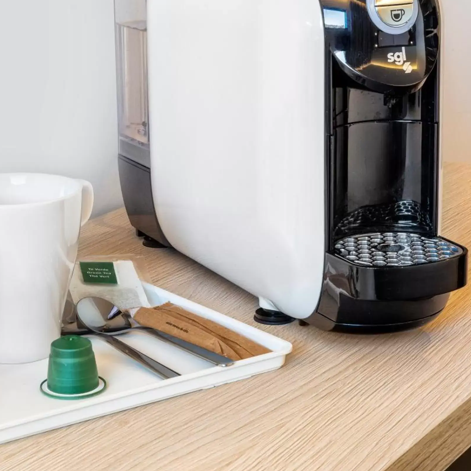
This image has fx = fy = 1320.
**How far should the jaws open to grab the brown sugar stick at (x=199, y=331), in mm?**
I'd say 16 mm.

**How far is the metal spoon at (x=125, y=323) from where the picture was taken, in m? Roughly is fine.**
It's 0.85 m away.

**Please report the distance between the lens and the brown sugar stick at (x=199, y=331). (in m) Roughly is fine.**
0.82 m.

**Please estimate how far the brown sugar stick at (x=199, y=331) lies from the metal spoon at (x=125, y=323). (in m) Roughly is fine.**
Around 0.06 m.

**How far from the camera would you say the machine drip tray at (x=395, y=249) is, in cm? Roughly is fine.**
The camera is 83 cm from the machine drip tray at (x=395, y=249).

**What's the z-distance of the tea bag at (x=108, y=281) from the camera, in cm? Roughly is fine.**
Estimated at 91 cm.

